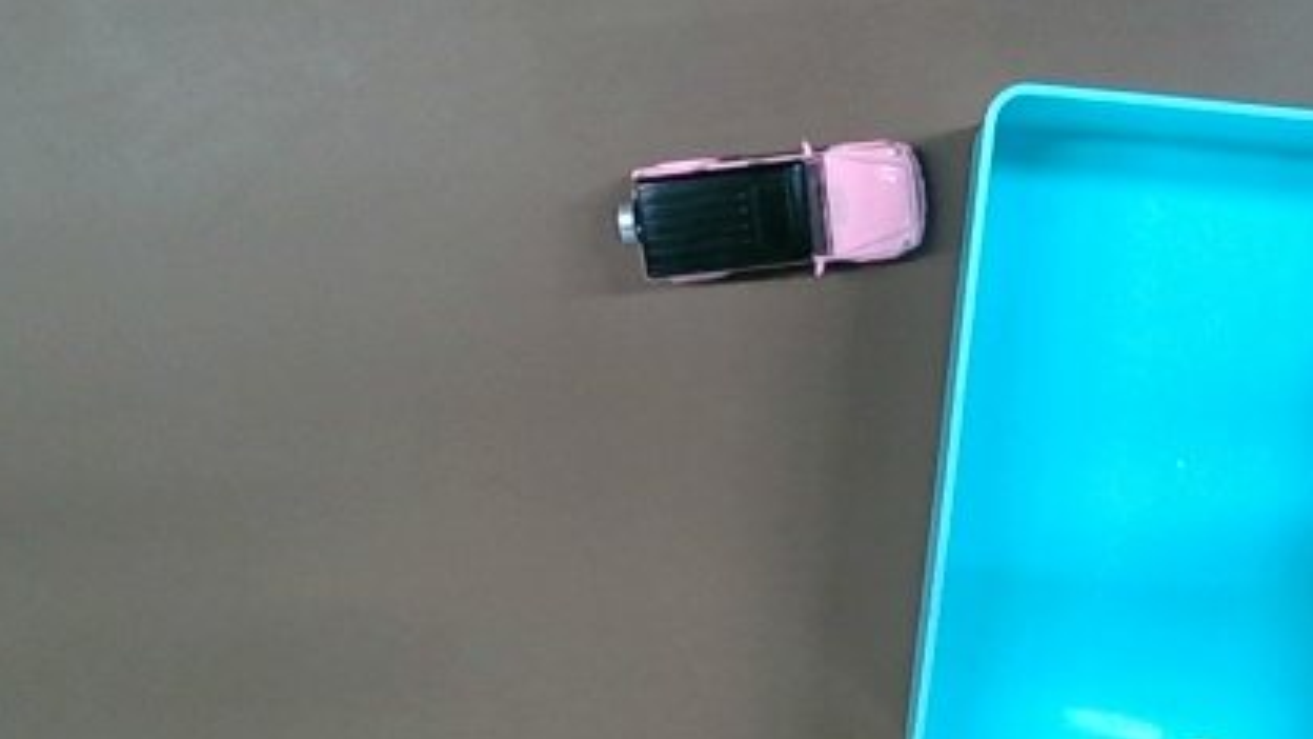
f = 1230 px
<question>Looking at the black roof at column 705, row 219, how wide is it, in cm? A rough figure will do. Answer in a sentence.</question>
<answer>To fit around the black roof at column 705, row 219, the fingers should spread 4cm.</answer>
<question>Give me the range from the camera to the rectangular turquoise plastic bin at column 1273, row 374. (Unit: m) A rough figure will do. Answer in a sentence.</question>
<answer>The estimated depth of the rectangular turquoise plastic bin at column 1273, row 374 from the camera is 0.55m.</answer>
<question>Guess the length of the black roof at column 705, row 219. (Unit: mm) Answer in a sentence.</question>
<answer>The length of the black roof at column 705, row 219 is about 75mm.</answer>
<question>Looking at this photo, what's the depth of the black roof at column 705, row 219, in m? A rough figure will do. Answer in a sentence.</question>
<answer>The estimated depth of the black roof at column 705, row 219 from the camera is 0.52m.</answer>
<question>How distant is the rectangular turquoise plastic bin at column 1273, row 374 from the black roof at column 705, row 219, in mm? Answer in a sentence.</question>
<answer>Taking depth into account, the black roof at column 705, row 219 and the rectangular turquoise plastic bin at column 1273, row 374 are 266mm apart.</answer>
